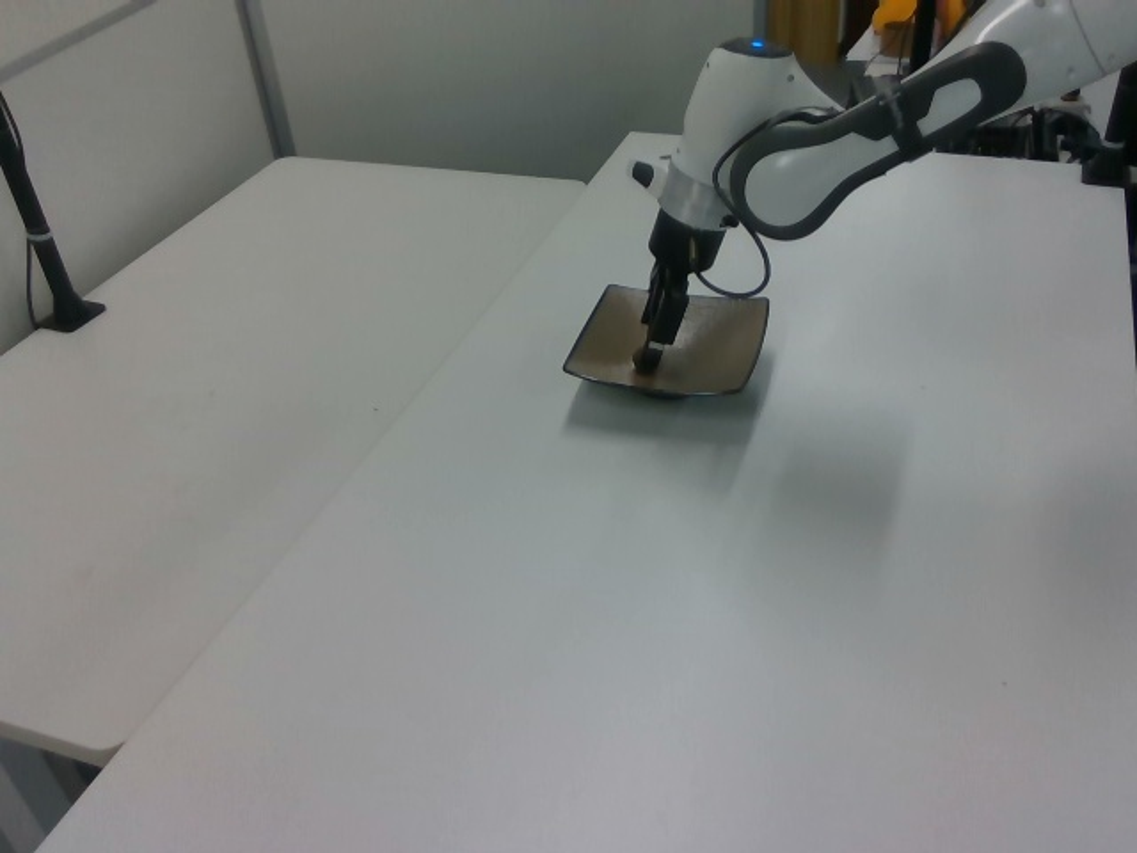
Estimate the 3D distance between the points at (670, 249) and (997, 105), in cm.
35.3
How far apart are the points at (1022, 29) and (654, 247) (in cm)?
40.7
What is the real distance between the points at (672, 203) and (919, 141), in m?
0.268
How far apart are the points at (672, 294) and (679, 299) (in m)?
0.010
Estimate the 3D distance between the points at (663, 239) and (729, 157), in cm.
11.6
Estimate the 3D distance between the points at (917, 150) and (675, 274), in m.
0.298
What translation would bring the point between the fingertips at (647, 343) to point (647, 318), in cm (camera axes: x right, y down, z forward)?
0.2, -3.1, 2.5
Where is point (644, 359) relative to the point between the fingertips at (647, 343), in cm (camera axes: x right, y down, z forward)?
-0.7, 2.1, -4.7
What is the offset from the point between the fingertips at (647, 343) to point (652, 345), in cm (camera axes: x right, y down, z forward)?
0.1, 0.6, -5.9
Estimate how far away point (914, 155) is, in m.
0.923
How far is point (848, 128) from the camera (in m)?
0.928
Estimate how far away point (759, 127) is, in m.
1.041
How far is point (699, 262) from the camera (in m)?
1.137
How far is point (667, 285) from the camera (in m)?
1.149
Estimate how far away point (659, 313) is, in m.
1.137
